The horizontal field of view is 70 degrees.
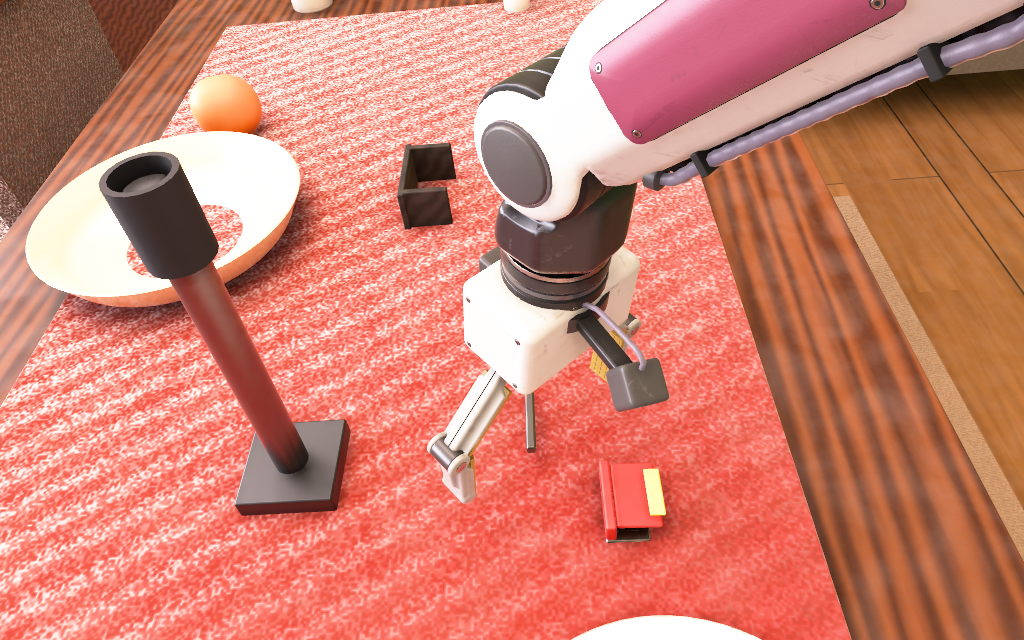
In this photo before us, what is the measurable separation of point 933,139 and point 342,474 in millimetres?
2171

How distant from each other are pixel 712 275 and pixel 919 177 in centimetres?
162.8

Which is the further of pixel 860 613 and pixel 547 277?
pixel 860 613

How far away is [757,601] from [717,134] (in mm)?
371

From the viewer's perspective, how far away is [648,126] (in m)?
0.276

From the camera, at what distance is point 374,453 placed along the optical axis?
2.070 ft

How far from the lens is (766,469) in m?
0.588

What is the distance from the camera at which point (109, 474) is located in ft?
2.098

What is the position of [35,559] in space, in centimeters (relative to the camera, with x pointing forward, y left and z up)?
(58.7, 38.0, -19.1)

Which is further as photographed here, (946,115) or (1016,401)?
(946,115)

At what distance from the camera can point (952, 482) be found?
575 millimetres

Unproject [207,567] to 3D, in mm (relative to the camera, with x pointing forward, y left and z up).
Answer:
(570, 236, -192)

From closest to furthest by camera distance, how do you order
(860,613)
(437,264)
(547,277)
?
(547,277), (860,613), (437,264)

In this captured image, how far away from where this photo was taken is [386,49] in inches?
46.12

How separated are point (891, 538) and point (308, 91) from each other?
94.6cm

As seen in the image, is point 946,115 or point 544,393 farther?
point 946,115

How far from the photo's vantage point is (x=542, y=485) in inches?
23.44

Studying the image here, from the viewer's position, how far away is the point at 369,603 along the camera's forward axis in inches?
21.21

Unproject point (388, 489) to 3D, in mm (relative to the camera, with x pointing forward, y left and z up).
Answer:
(605, 102, -139)

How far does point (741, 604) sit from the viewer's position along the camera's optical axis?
516mm

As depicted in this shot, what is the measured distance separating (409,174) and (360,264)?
12.7cm

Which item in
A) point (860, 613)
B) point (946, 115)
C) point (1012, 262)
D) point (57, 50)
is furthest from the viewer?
point (946, 115)

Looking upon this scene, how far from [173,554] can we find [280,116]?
672mm
